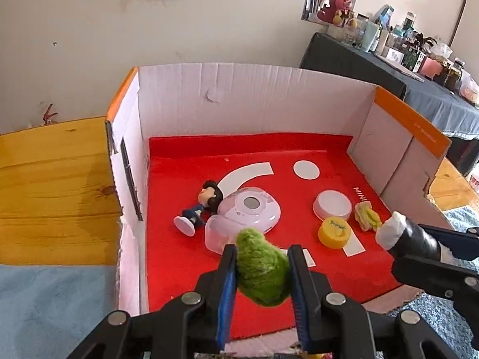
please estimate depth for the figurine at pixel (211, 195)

Roughly 21.4 cm from the viewpoint.

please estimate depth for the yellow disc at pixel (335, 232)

Roughly 21.6 cm from the viewpoint.

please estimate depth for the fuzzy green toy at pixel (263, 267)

Roughly 10.0 cm from the viewpoint.

